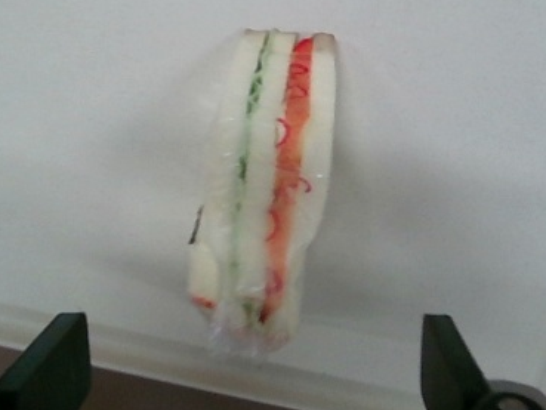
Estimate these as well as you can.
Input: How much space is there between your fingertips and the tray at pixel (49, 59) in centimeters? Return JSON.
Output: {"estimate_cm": 19.3}
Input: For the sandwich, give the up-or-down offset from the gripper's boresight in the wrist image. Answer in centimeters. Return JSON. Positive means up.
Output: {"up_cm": 2.0}
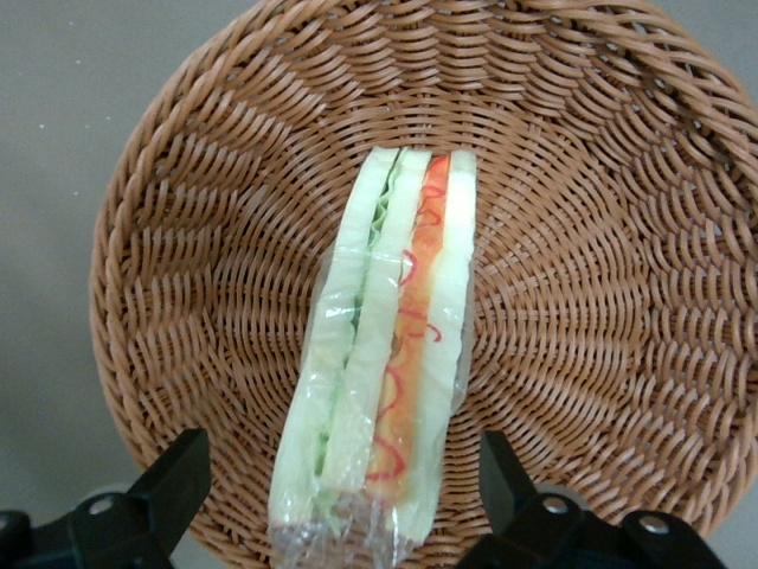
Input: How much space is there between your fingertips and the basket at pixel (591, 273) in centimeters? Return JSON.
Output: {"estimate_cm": 13.8}
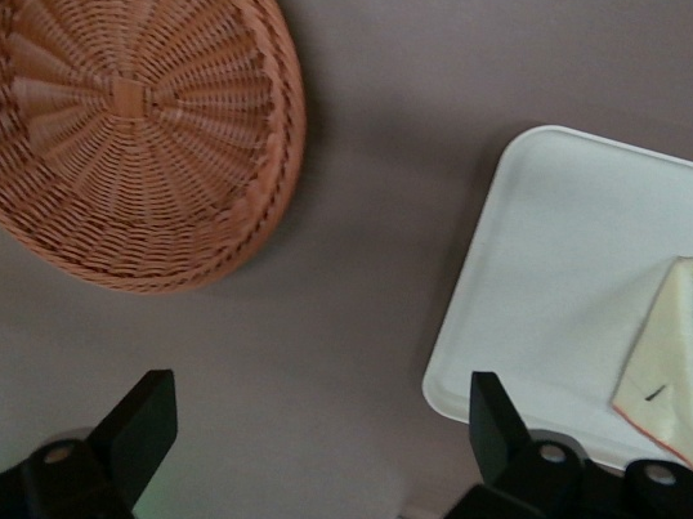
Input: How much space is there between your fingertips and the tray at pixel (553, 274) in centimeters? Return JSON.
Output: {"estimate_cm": 27.7}
